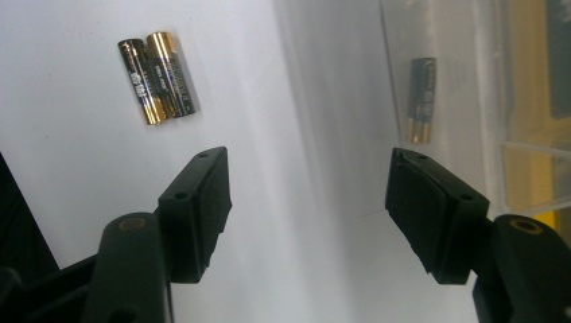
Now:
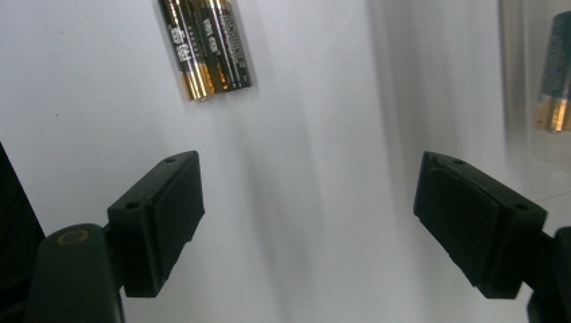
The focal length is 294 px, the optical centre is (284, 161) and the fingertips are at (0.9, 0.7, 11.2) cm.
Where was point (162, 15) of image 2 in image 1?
[124, 62]
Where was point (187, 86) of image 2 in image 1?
[145, 115]
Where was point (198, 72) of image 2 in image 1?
[153, 104]
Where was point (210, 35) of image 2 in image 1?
[161, 77]
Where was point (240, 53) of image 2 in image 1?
[184, 89]
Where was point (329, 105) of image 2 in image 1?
[258, 125]
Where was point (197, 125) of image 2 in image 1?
[156, 143]
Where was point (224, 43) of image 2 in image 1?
[171, 83]
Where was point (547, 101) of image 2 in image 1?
[410, 122]
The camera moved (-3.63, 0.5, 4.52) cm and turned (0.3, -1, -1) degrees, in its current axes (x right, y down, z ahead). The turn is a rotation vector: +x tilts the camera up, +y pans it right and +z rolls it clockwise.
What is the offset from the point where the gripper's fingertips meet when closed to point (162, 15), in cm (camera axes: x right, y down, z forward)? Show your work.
Same point in image 1: (124, 62)
Lens distortion: small
Corrected for the turn = (124, 62) rotated by (-0.3, 1, 1) degrees = (133, 62)
Parallax in y = 62 - 15 = 47 px
Pixels from centre = 62 - 161 = -99 px
Depth = (focal length * move down - pixels from centre * move ahead) / parallax = (294 * 0.5 - (-99) * 4.52) / 47 = (147 - (-447.48)) / 47 = 594.48 / 47 = 12.6 cm
Right of the camera = (x - centre x) * depth / focal length = (162 - 284) * 12.6 / 294 = -5.2 cm
Down from the camera = (y - centre y) * depth / focal length = (15 - 161) * 12.6 / 294 = -6.3 cm
Offset = (right, down, depth) - fingertips = (-5.2, -6.3, 12.6) - (0.9, 0.7, 11.2) = (-6.1, -7.0, 1.4) cm
Between the fingers? no
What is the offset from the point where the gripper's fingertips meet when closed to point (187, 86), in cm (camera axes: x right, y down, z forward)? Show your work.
Same point in image 1: (145, 115)
Lens distortion: small
Corrected for the turn = (145, 115) rotated by (-0.3, 1, 1) degrees = (152, 115)
Parallax in x = 152 - 187 = -35 px
Pixels from centre = 152 - 284 = -132 px
Depth = (focal length * move right - pixels from centre * move ahead) / parallax = (294 * (-3.63) - (-132) * 4.52) / (-35) = (-1067.22 - (-596.64)) / (-35) = -470.58 / (-35) = 13.4 cm
Right of the camera = (x - centre x) * depth / focal length = (187 - 284) * 13.4 / 294 = -4.4 cm
Down from the camera = (y - centre y) * depth / focal length = (86 - 161) * 13.4 / 294 = -3.4 cm
Offset = (right, down, depth) - fingertips = (-4.4, -3.4, 13.4) - (0.9, 0.7, 11.2) = (-5.3, -4.1, 2.2) cm
Between the fingers? no
